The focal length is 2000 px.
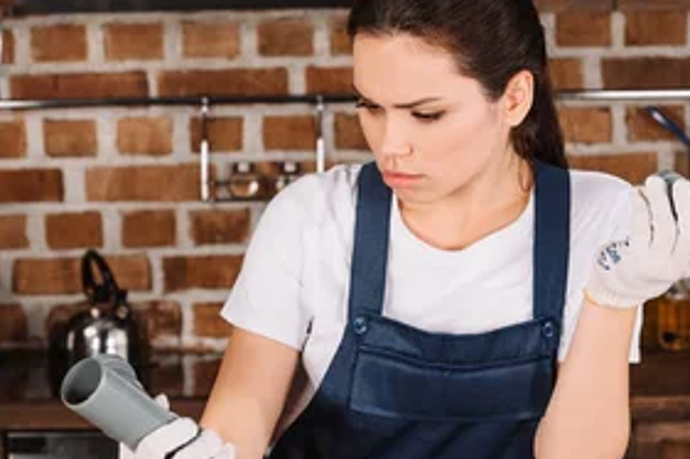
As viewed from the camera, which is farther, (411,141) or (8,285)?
(8,285)

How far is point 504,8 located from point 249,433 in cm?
65

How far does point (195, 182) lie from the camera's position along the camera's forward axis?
4228 millimetres

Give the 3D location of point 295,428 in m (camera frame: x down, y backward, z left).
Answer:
(0.28, -2.85, 0.07)

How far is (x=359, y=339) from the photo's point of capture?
109 inches

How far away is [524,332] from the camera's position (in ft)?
9.09

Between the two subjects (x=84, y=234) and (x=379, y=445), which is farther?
(x=84, y=234)

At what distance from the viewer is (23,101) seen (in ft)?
13.7

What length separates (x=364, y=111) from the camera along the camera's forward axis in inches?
102

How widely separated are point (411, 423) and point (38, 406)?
1.05 metres

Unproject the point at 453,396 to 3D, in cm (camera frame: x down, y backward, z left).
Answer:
(23, -281, -15)

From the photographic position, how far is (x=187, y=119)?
4216mm

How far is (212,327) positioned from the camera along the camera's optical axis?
4240 millimetres

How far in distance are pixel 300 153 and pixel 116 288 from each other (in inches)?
22.6

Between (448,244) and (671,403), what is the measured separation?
103cm

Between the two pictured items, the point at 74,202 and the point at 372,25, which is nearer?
the point at 372,25

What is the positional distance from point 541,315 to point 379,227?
25 cm

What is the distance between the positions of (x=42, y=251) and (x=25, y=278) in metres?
0.07

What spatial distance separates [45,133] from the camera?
4211 mm

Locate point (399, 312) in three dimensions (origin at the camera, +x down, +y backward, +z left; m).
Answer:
(0.12, -2.80, -0.08)

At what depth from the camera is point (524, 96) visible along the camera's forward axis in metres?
2.69
